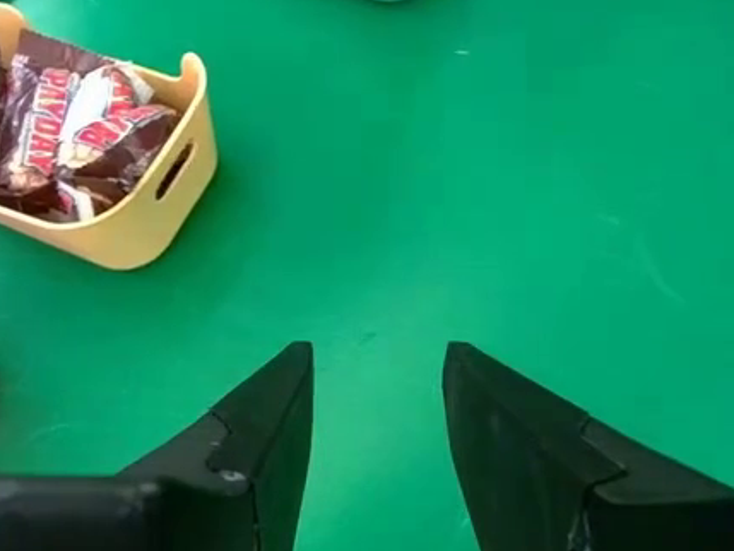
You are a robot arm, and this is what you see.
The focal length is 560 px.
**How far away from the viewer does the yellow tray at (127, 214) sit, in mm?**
215

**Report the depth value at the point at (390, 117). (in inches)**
11.9

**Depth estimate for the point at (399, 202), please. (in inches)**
10.9

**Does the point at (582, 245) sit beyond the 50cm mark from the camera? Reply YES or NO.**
NO.

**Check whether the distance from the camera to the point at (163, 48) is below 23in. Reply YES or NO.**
YES.

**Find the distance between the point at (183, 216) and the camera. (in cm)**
26.4

